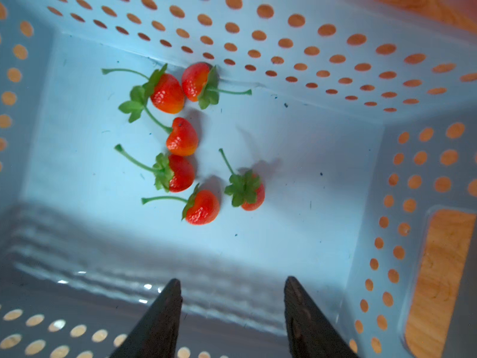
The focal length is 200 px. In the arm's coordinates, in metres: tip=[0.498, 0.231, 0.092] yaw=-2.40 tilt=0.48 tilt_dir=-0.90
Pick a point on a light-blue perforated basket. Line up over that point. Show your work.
Light-blue perforated basket: at (262, 41)
Where the gripper would land: (232, 244)
Offset right in the image ≈ 0.015 m
Offset up in the image ≈ 0.122 m
Image right, in the arm's axes = (cos(yaw), sin(yaw)) = (cos(-2.40), sin(-2.40)) = (-0.737, -0.675)
Image up, in the arm's axes = (-sin(yaw), cos(yaw)) = (0.675, -0.737)
Move = offset right · image right + offset up · image up = 0.015 · (-0.737, -0.675) + 0.122 · (0.675, -0.737) = (0.071, -0.100) m
New position = tip + move = (0.498, 0.231) + (0.071, -0.100) = (0.569, 0.131) m
Distance to move = √(0.071² + (-0.100)²) = 0.123 m
Already lined up (within 0.02 m)? 0.123 ≥ 0.02, so no
